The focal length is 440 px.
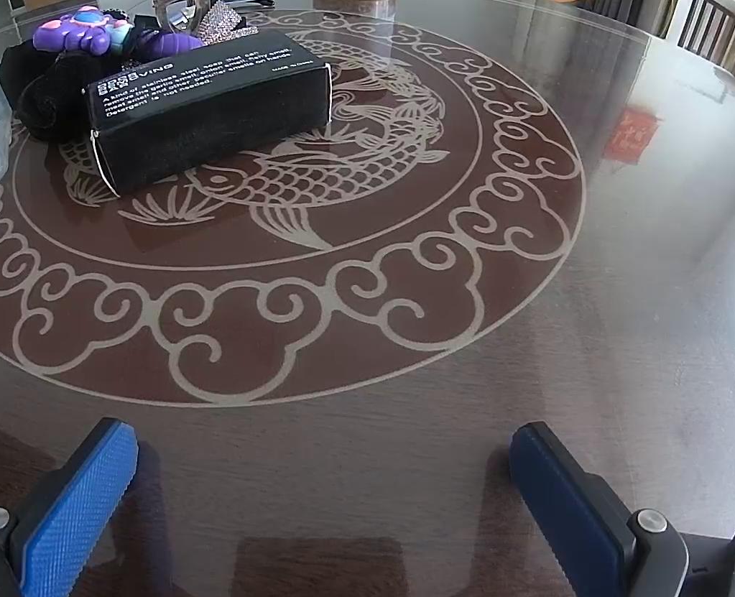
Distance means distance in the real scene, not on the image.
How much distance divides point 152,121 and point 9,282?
8.8 centimetres

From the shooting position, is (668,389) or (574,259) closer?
(668,389)

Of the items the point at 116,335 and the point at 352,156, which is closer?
the point at 116,335

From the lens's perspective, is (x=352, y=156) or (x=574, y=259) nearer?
(x=574, y=259)

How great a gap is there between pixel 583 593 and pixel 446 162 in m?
0.175

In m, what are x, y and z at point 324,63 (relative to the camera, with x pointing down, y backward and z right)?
(-0.102, -0.172, -0.017)

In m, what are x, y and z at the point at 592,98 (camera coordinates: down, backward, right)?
(-0.140, -0.263, 0.164)

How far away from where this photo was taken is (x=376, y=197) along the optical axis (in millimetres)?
175

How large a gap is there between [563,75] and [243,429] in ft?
1.056

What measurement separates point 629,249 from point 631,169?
73 millimetres

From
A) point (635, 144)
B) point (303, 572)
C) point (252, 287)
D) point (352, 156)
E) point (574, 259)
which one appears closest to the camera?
point (303, 572)

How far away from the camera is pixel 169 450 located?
10.9 cm

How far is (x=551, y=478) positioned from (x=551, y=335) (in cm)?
6.3

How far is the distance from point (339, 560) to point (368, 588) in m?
0.011

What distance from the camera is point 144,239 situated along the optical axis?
153 mm

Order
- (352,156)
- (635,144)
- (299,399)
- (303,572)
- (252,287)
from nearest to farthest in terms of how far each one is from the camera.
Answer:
1. (303,572)
2. (299,399)
3. (252,287)
4. (352,156)
5. (635,144)

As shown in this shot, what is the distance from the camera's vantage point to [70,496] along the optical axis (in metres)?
0.069

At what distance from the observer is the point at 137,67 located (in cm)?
16.9

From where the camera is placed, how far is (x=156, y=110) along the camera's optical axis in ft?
0.483

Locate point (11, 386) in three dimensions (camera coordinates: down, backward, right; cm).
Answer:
(3.1, -11.1, -11.9)

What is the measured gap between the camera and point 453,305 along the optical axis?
0.147 metres

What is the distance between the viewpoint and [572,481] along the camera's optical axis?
8.4 cm

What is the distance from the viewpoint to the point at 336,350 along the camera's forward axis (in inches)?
5.24
